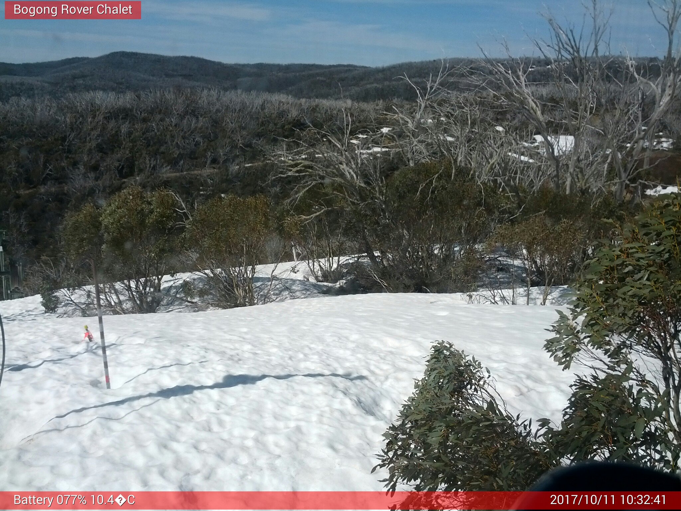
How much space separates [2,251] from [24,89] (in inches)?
1424

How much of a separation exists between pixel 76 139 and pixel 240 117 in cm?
1148

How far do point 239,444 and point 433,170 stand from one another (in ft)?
32.2

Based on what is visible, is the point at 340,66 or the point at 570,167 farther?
the point at 340,66

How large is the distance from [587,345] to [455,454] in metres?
0.97

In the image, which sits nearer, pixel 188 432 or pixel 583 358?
pixel 188 432

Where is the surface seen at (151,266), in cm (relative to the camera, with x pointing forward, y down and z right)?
(1230, 24, -419)

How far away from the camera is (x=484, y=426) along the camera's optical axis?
2463mm

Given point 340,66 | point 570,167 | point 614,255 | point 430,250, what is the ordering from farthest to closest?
point 340,66
point 570,167
point 430,250
point 614,255

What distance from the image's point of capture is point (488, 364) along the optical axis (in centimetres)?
589

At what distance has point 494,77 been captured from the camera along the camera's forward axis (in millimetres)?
15578

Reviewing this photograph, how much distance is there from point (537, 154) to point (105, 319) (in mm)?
19466

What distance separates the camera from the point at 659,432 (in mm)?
2459

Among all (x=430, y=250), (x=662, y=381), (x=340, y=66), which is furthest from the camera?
(x=340, y=66)

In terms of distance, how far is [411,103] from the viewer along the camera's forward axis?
3231 cm

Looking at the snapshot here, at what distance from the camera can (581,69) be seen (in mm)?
15000

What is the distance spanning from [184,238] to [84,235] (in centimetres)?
211

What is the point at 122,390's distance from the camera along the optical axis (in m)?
4.79

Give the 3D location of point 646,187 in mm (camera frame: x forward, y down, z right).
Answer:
(27359, -3365, 15089)

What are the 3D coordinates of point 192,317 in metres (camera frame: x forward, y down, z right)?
(8.59, 0.96, -2.28)

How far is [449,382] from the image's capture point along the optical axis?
2.98 metres

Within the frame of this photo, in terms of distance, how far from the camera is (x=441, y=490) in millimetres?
2518

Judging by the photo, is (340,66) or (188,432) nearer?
(188,432)
